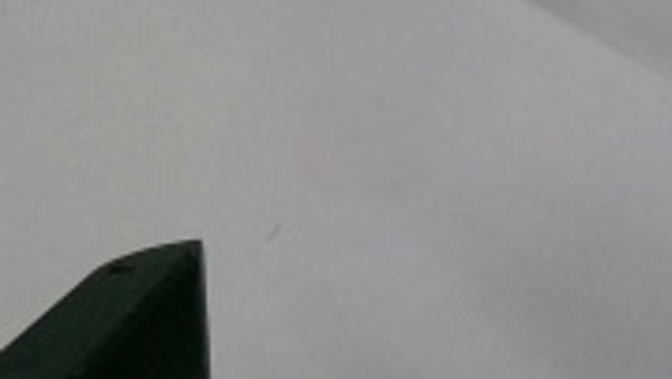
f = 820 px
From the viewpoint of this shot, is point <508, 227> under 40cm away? yes
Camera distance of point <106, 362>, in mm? Estimated at 75mm.
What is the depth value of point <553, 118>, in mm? Close to 188mm.
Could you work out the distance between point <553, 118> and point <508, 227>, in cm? Approximately 3.4cm.
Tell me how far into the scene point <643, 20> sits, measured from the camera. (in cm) 20.4cm or so.
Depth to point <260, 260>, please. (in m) I'd estimate 0.178m.
